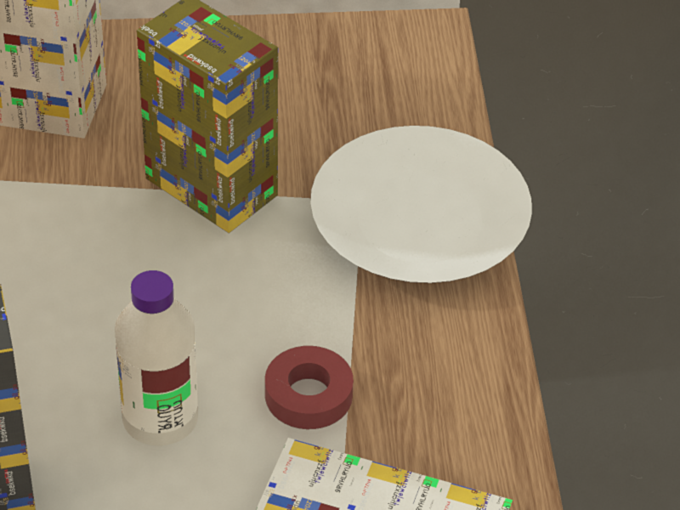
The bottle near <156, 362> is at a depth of 4.8 ft.
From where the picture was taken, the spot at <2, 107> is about 5.7 ft away.
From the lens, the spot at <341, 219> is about 5.5 ft away.
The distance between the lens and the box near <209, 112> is 5.2 ft.
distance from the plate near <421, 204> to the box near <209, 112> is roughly 0.7 ft
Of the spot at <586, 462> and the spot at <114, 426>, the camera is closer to the spot at <114, 426>.
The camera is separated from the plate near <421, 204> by 5.6 ft.
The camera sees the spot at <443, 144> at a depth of 5.7 ft.
